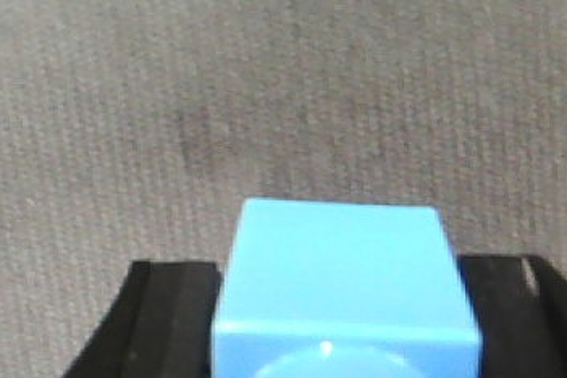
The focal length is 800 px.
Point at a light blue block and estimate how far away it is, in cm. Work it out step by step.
Pixel: (346, 340)
Edge pixels: (212, 357), (478, 357)
Size in pixels = 478 - 212 = 266 px
Actual size ~ 2.8 cm
Distance = focal length * actual size / size in pixels = 800 * 2.8 / 266 = 8.4 cm
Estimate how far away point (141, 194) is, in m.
0.17
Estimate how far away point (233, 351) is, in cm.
8.4
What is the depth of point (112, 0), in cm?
16.0
